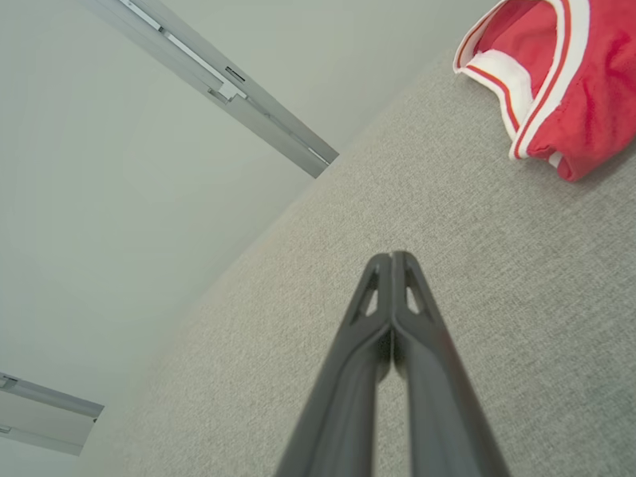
As the crow flies, point (602, 447) to the garment at (618, 51) is 6 inches.
The distance between the lens and the garment at (618, 51) is 6 inches.
Of the two, point (51, 143) and point (419, 92), the one nearest the camera is point (419, 92).
From the viewpoint of this photo, point (274, 148) is 28 inches away.
For point (348, 118) versus point (148, 317), the deeper object is point (148, 317).
The depth of point (602, 447) is 5 inches.
